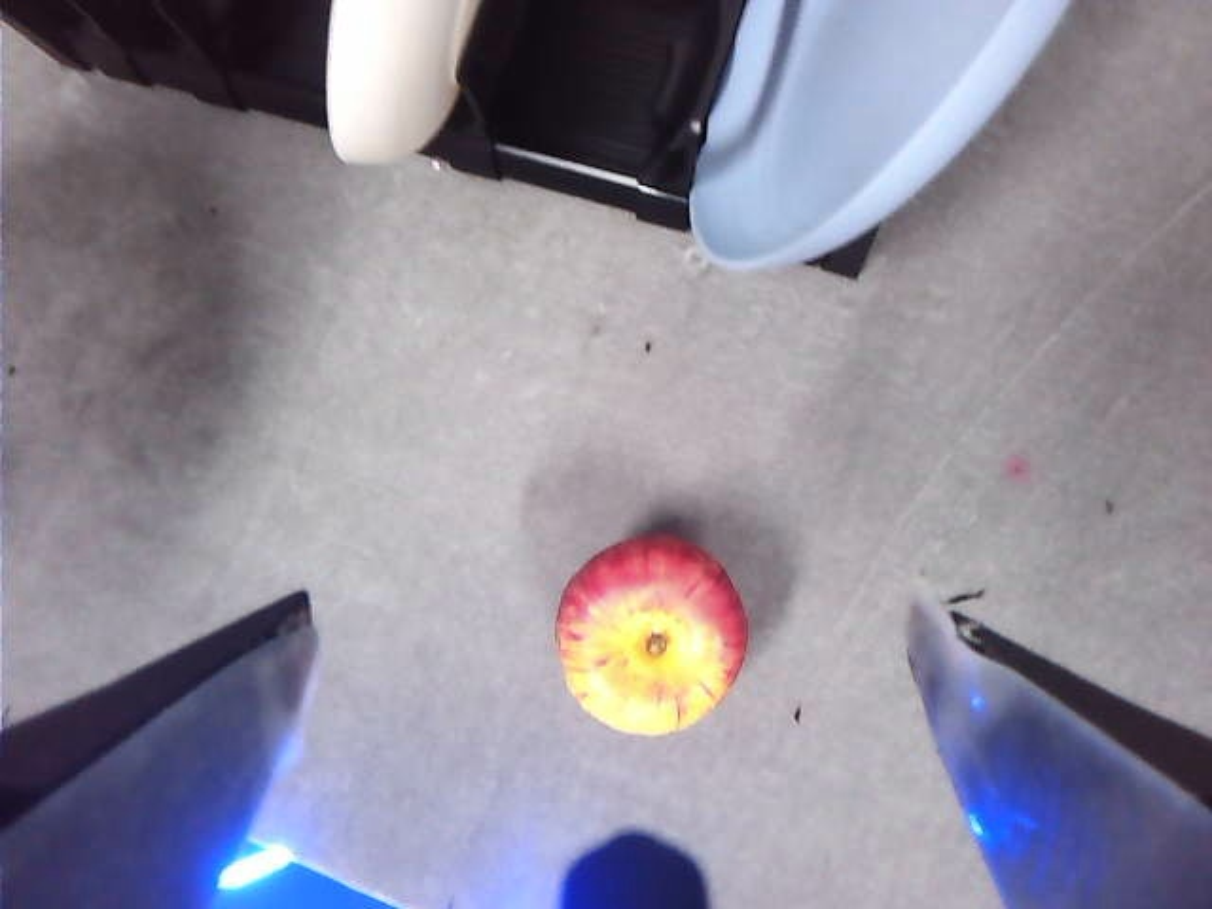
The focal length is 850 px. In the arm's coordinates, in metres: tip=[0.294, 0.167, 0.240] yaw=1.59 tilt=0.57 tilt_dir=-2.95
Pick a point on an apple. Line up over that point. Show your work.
Apple: at (650, 620)
Where the gripper would land: (668, 616)
Gap right in the image ≈ -0.006 m
Gap up in the image ≈ -0.001 m
Image right, in the arm's axes = (cos(yaw), sin(yaw)) = (cos(1.59), sin(1.59)) = (-0.019, 1.000)
Image up, in the arm's axes = (-sin(yaw), cos(yaw)) = (-1.000, -0.019)
Move = gap right · image right + gap up · image up = -0.006 · (-0.019, 1.000) + (-0.001) · (-1.000, -0.019) = (0.001, -0.006) m
Goal = tip + move = (0.294, 0.167) + (0.001, -0.006) = (0.295, 0.161) m
Length of the move = √(0.001² + (-0.006)²) = 0.006 m
Lined up already (within 0.02 m)? 0.006 < 0.02, so yes
